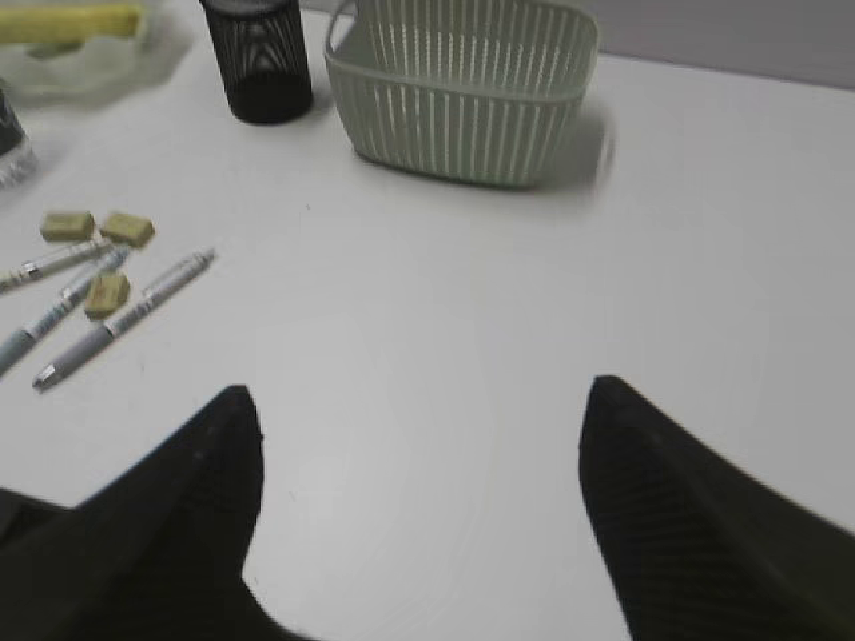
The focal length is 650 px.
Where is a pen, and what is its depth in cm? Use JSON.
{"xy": [189, 270], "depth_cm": 46.8}
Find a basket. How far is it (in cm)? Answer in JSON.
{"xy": [458, 90], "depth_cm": 46.1}
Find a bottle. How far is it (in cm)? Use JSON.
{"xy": [16, 150], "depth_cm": 52.6}
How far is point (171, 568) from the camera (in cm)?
8.2
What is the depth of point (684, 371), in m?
0.412
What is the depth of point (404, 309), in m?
0.448
